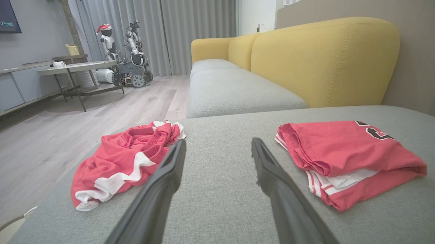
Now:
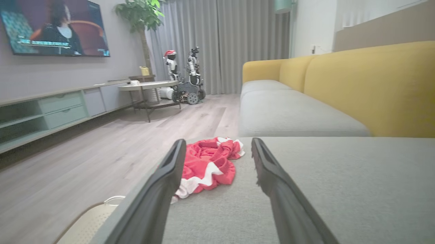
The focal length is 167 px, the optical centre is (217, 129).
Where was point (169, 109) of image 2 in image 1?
[110, 95]
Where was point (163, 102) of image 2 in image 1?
[102, 86]
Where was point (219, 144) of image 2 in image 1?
[154, 129]
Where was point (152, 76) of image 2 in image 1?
[83, 56]
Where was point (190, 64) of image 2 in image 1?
[130, 41]
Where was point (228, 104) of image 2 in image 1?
[179, 86]
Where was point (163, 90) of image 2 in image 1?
[102, 73]
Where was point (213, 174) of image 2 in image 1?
[142, 166]
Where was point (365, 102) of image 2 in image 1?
[302, 77]
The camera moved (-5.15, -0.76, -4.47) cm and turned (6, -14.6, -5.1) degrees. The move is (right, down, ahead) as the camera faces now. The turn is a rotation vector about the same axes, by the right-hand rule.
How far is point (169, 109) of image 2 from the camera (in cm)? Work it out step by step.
Match in image 1: (110, 95)
Lens distortion: small
Without the rotation = (110, 95) rotated by (-6, 14.6, 5.1) degrees = (166, 109)
Disparity in x = 166 - 169 = -3 px, too small to triangulate
Depth ~ 271.2 cm
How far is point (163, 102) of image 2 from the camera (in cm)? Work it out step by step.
Match in image 1: (102, 86)
Lens distortion: small
Without the rotation = (102, 86) rotated by (-6, 14.6, 5.1) degrees = (161, 101)
Disparity in x = 161 - 163 = -2 px, too small to triangulate
Depth ~ 337.8 cm
